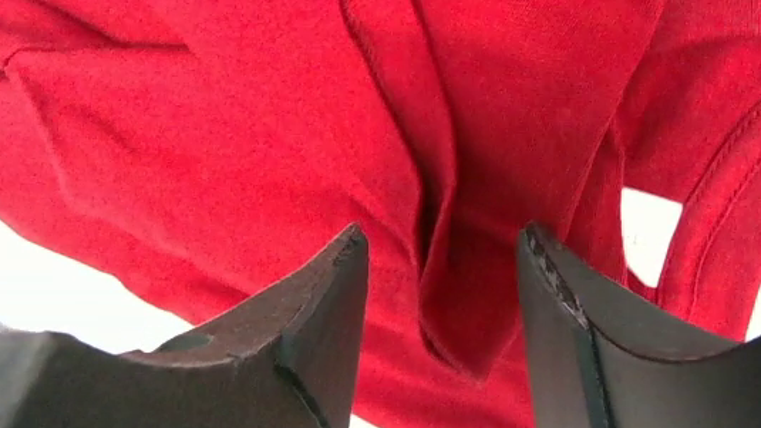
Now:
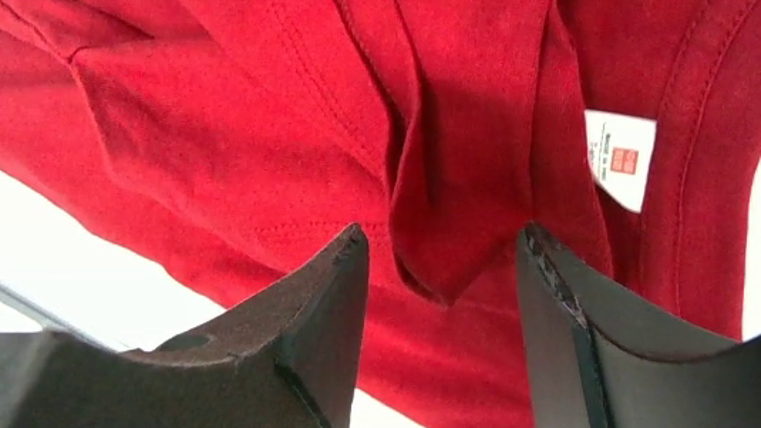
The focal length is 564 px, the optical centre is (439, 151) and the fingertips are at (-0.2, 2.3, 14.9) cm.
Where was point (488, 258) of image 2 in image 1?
[514, 325]
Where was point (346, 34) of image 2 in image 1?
[372, 84]
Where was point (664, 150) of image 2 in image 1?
[687, 235]
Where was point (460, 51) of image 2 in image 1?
[507, 134]
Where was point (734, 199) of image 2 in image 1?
[745, 288]
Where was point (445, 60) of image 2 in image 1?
[489, 138]
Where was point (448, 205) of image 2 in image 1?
[475, 275]
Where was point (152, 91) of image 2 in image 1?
[117, 108]
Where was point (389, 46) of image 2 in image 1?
[422, 106]
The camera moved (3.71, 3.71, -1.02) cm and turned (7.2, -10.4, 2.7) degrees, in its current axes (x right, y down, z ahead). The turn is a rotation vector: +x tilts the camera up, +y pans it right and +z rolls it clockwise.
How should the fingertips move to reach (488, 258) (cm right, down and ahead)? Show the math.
Same point in image 1: (514, 325)
Lens distortion: small
Without the rotation = (514, 325) rotated by (-7.2, 10.4, -2.7) degrees = (640, 410)
Parallax in x = 640 - 488 = 152 px
Pixels from centre = 640 - 439 = 201 px
Depth = (focal length × move right - pixels from centre × move ahead) / parallax = (564 × 3.71 - 201 × (-1.02)) / 152 = (2092.44 - (-205.02)) / 152 = 2297.46 / 152 = 15.1 cm
Right of the camera = (x - centre x) × depth / focal length = (488 - 439) × 15.1 / 564 = 1.3 cm
Down from the camera = (y - centre y) × depth / focal length = (258 - 151) × 15.1 / 564 = 2.9 cm
From the fingertips = (right, down, depth) - fingertips = (1.3, 2.9, 15.1) - (-0.2, 2.3, 14.9) = (1.5, 0.6, 0.2) cm
Between the fingers? yes
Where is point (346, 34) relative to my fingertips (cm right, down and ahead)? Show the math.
Same point in image 1: (372, 84)
Lens distortion: small
Without the rotation = (372, 84) rotated by (-7.2, 10.4, -2.7) degrees = (474, 156)
Parallax in x = 474 - 346 = 128 px
Pixels from centre = 474 - 439 = 35 px
Depth = (focal length × move right - pixels from centre × move ahead) / parallax = (564 × 3.71 - 35 × (-1.02)) / 128 = (2092.44 - (-35.7)) / 128 = 2128.14 / 128 = 16.6 cm
Right of the camera = (x - centre x) × depth / focal length = (346 - 439) × 16.6 / 564 = -2.7 cm
Down from the camera = (y - centre y) × depth / focal length = (34 - 151) × 16.6 / 564 = -3.4 cm
From the fingertips = (right, down, depth) - fingertips = (-2.7, -3.4, 16.6) - (-0.2, 2.3, 14.9) = (-2.5, -5.7, 1.7) cm
Between the fingers? no
